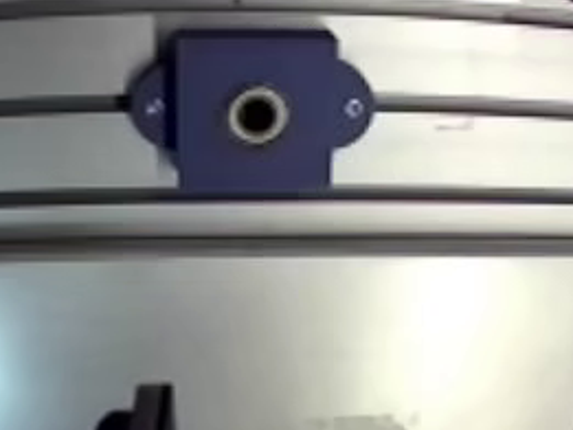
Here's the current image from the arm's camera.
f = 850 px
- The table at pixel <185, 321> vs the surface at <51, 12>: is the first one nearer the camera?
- no
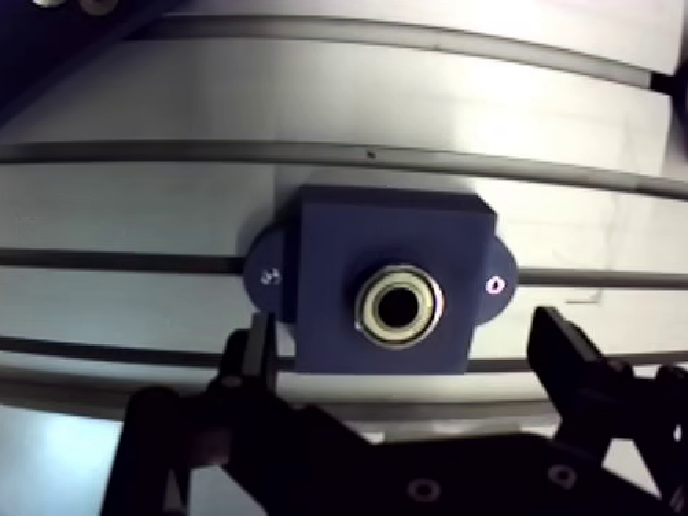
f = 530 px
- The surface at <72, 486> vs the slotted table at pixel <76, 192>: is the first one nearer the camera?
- no
